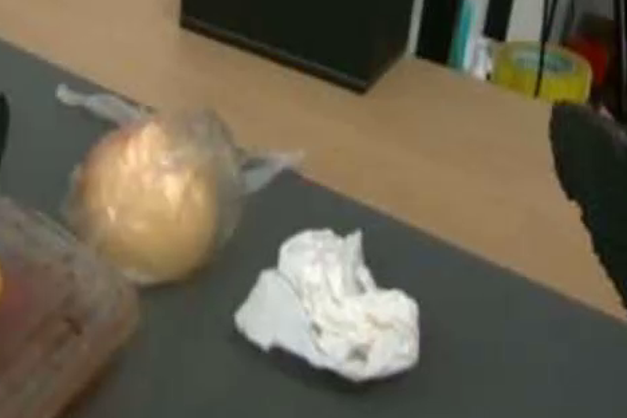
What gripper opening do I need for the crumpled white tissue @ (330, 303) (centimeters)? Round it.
8 centimeters
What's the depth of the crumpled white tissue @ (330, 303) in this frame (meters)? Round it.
0.32 meters
